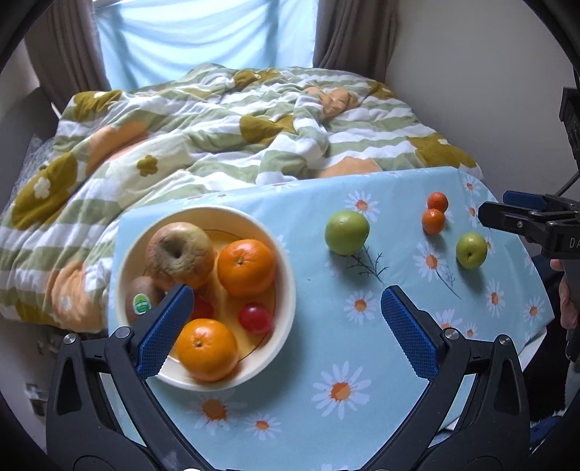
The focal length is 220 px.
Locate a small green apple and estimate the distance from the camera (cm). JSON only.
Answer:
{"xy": [471, 249], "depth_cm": 23.0}

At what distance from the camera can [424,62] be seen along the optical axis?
74.9 centimetres

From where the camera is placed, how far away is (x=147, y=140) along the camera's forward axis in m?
0.567

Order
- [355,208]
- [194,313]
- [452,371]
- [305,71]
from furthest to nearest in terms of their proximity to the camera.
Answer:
[305,71], [355,208], [194,313], [452,371]

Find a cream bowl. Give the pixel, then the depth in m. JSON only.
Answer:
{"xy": [283, 290], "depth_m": 0.212}

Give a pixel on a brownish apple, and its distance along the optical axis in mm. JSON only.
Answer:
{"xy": [179, 253], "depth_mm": 189}

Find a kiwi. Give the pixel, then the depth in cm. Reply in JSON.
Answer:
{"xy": [139, 298], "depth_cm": 17.6}

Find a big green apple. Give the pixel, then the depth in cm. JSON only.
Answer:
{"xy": [347, 233], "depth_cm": 23.0}

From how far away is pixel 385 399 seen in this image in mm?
170

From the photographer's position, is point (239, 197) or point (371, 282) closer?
point (371, 282)

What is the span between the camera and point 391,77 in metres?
1.037

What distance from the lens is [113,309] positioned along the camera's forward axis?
19.8 centimetres

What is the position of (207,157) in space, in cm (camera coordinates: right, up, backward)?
(-23.0, 18.5, -59.3)

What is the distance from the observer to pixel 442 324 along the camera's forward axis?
215 millimetres

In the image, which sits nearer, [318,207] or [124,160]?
[318,207]

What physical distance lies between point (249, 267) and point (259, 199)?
0.128m

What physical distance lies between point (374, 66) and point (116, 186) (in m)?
1.476

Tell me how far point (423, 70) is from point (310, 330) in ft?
4.061

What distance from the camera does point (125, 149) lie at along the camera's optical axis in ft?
1.789

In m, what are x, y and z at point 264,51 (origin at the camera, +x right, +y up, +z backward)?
(-0.150, 1.044, -1.073)

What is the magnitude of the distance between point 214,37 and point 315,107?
88.4 centimetres

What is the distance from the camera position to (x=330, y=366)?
0.195 meters
